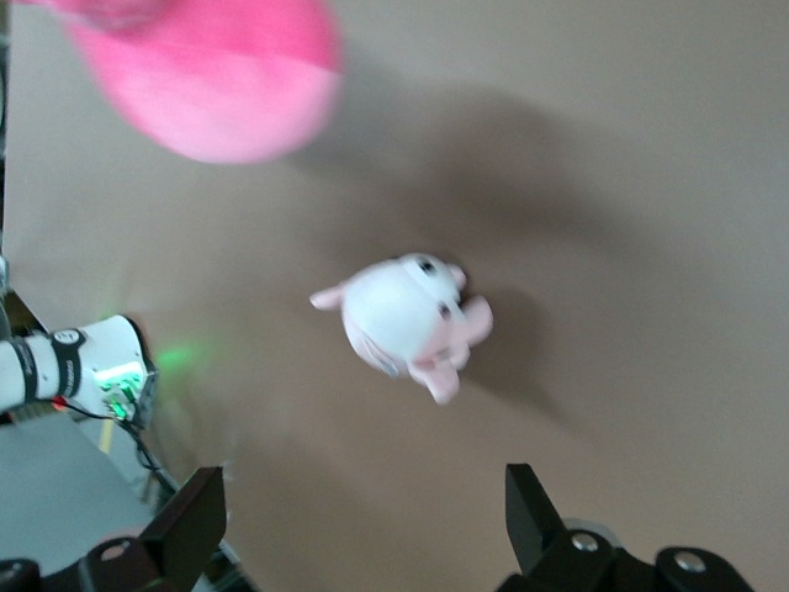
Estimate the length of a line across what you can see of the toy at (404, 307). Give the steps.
Actual size ≈ 11.3 cm
Endpoints: (372, 365), (433, 257)
Size in the image = √((433 − 372)² + (365 − 257)²) = 124 px
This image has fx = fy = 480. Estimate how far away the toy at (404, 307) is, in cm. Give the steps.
Distance = focal length × actual size / size in the image = 480 × 11.3 / 124 = 43.7 cm
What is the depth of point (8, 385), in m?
0.79
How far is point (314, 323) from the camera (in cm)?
67.7
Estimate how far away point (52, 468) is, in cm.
104.1
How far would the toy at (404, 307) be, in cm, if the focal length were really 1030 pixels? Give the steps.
Distance = focal length × actual size / size in the image = 1030 × 11.3 / 124 = 93.9 cm
